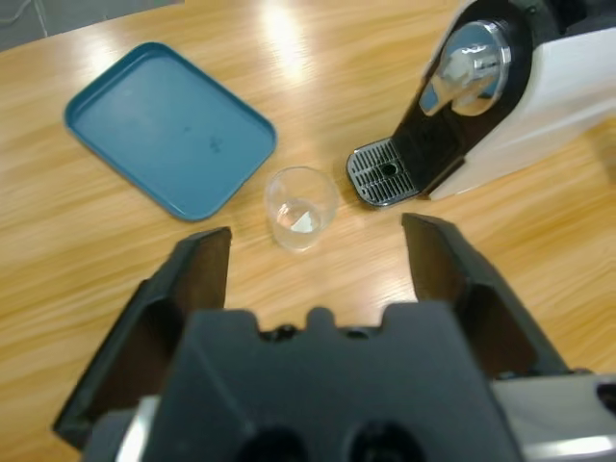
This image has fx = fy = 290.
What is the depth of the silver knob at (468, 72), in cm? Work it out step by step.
Physical size ≈ 5.3 cm
Edges: (440, 59), (503, 88)
Size in the image = √((503 − 440)² + (88 − 59)²) = 69 px
Depth = focal length × physical size / size in the image = 290 × 5.3 / 69 = 22.3 cm
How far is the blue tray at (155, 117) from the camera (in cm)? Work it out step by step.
Physical size ≈ 23.5 cm
Edges: (102, 75), (240, 183)
Size in the image = √((240 − 102)² + (183 − 75)²) = 175 px
Depth = focal length × physical size / size in the image = 290 × 23.5 / 175 = 38.9 cm
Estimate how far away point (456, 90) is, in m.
0.22
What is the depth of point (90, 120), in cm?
35.8
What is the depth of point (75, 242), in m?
0.32
